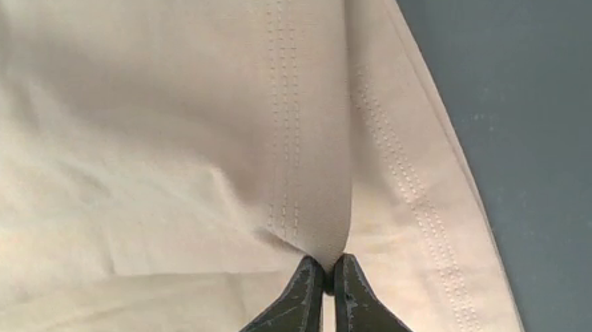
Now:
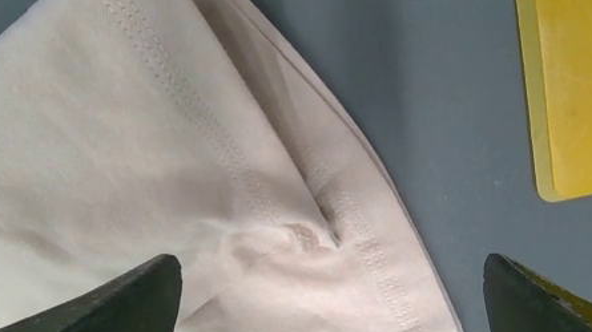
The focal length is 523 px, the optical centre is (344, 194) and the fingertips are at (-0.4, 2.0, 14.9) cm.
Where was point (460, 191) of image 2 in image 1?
[552, 227]
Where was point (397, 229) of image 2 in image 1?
[482, 257]
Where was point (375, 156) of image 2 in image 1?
[471, 179]
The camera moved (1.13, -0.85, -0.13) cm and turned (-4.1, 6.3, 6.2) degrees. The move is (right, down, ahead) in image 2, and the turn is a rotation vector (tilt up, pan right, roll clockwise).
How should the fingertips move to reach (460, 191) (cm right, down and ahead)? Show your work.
In image 1: (552, 227)
Lens distortion: small
With the camera's turn undone = (552, 227) rotated by (4.1, -6.3, -6.2) degrees = (488, 170)
Parallax in x = 488 - 460 = 28 px
Pixels from centre = 488 - 344 = 144 px
Depth = (focal length · move right - pixels from centre · move ahead) / parallax = (523 · 1.13 - 144 · (-0.13)) / 28 = (590.99 - (-18.72)) / 28 = 609.71 / 28 = 21.8 cm
Right of the camera = (x - centre x) · depth / focal length = (460 - 344) · 21.8 / 523 = 4.8 cm
Down from the camera = (y - centre y) · depth / focal length = (191 - 194) · 21.8 / 523 = -0.1 cm
From the fingertips = (right, down, depth) - fingertips = (4.8, -0.1, 21.8) - (-0.4, 2.0, 14.9) = (5.2, -2.1, 6.9) cm
Would the fingertips close on that exact spot? no
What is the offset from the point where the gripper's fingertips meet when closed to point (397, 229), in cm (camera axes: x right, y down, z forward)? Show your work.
In image 1: (482, 257)
Lens distortion: small
With the camera's turn undone = (482, 257) rotated by (4.1, -6.3, -6.2) degrees = (425, 207)
Parallax in x = 425 - 397 = 28 px
Pixels from centre = 425 - 344 = 81 px
Depth = (focal length · move right - pixels from centre · move ahead) / parallax = (523 · 1.13 - 81 · (-0.13)) / 28 = (590.99 - (-10.53)) / 28 = 601.52 / 28 = 21.5 cm
Right of the camera = (x - centre x) · depth / focal length = (397 - 344) · 21.5 / 523 = 2.2 cm
Down from the camera = (y - centre y) · depth / focal length = (229 - 194) · 21.5 / 523 = 1.4 cm
From the fingertips = (right, down, depth) - fingertips = (2.2, 1.4, 21.5) - (-0.4, 2.0, 14.9) = (2.6, -0.6, 6.6) cm
Would the fingertips close on that exact spot? no
